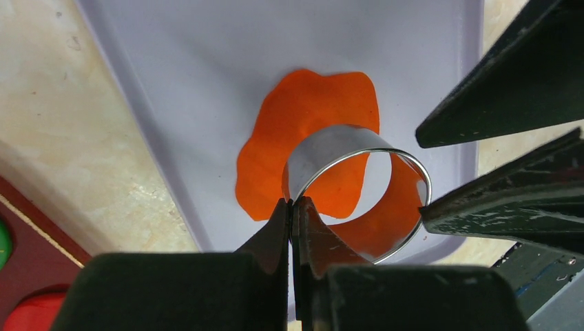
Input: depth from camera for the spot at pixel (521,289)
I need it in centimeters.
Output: 34.0
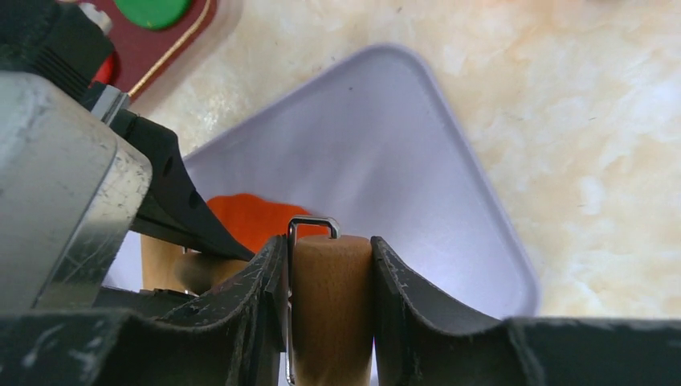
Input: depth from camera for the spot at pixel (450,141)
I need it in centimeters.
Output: 23.7
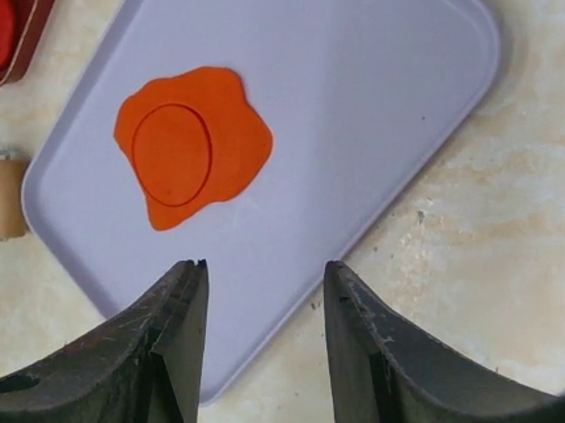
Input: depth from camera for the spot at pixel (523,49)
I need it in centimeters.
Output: 27.7
